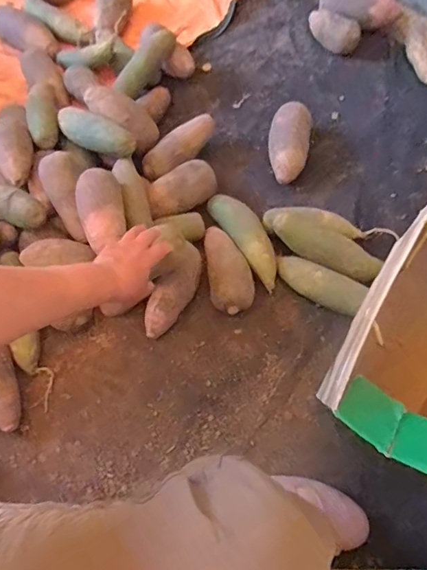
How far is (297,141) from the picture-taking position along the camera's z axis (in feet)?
2.837

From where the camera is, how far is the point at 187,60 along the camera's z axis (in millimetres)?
965

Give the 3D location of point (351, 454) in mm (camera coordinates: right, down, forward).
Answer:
(207, 256, 684)

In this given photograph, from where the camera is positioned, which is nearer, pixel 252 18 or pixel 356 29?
pixel 356 29

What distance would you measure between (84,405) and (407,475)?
0.502m

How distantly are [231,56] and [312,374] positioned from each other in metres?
0.722

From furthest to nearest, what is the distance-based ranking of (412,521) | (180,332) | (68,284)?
(180,332)
(412,521)
(68,284)

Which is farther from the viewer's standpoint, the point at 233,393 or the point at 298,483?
the point at 233,393

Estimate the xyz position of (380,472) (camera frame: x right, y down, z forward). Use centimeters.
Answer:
(24.4, 27.6, 66.4)

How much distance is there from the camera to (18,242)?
79.8 cm

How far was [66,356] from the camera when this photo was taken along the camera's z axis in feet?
2.484

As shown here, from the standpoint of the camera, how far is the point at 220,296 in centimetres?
75.6

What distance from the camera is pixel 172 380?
2.444ft

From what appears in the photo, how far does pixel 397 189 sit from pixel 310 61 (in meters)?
0.368

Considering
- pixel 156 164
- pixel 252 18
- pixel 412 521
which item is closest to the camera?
pixel 412 521

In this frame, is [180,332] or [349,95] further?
[349,95]

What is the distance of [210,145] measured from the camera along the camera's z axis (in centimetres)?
97.9

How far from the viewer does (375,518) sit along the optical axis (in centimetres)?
64.8

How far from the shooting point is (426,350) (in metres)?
0.725

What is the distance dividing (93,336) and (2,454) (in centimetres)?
23.3

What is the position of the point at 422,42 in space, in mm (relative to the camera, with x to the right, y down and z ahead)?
(416, -480, 971)

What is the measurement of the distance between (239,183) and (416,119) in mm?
373

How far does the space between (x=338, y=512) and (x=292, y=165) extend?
0.584 meters
